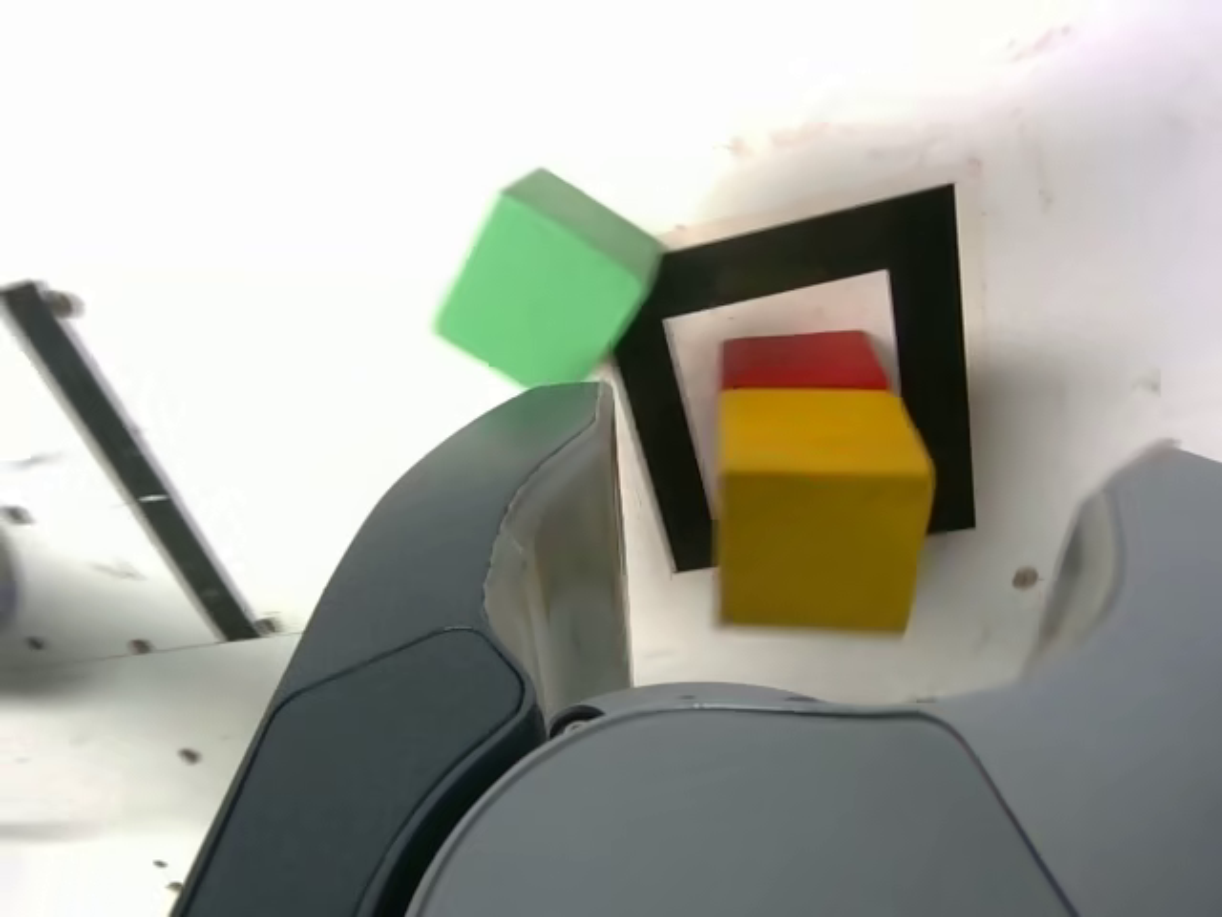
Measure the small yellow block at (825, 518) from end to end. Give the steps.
Real span ~ 5.3 cm
Endpoints: (824, 625), (827, 390)
Span in the image = sqrt((827 - 824)**2 + (625 - 390)**2) = 235 px
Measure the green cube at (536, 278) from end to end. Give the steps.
Real span ~ 3.9 cm
Endpoints: (476, 242), (621, 330)
Span in the image = sqrt((621 - 476)**2 + (330 - 242)**2) = 170 px
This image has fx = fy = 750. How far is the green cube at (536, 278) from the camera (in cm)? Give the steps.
Distance from the camera = focal length * real span / span in the image = 750 * 3.9 / 170 = 17.2 cm
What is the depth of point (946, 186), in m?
0.19
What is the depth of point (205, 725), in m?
0.33
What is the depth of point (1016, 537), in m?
0.23
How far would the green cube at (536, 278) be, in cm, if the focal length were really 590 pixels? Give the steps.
Distance from the camera = focal length * real span / span in the image = 590 * 3.9 / 170 = 13.5 cm
